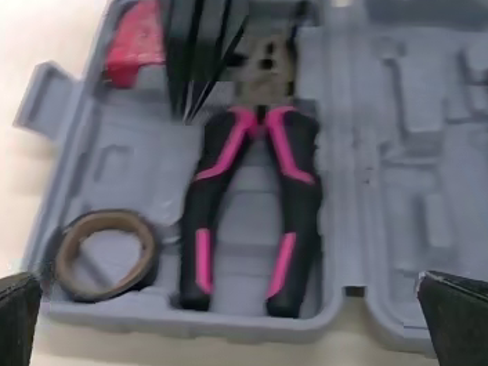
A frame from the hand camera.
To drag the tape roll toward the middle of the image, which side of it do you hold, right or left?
right

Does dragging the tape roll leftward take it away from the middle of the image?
yes

